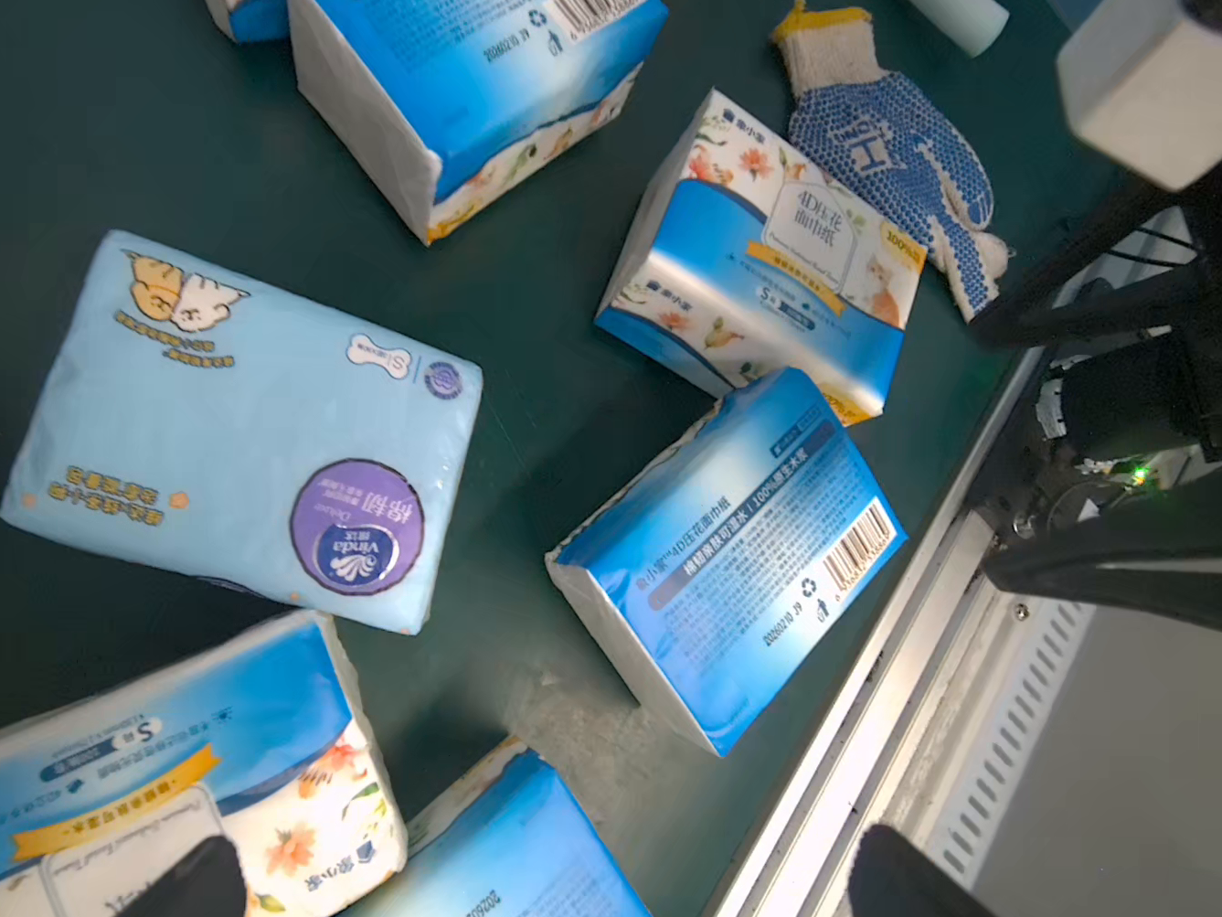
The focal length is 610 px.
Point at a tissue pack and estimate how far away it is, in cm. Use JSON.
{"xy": [478, 17], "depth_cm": 24.1}
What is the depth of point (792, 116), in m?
0.365
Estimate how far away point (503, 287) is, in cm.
30.1
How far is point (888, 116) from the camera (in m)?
0.383
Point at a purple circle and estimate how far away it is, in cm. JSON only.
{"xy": [356, 527], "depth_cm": 21.3}
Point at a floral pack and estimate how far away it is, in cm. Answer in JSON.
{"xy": [9, 844], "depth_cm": 16.7}
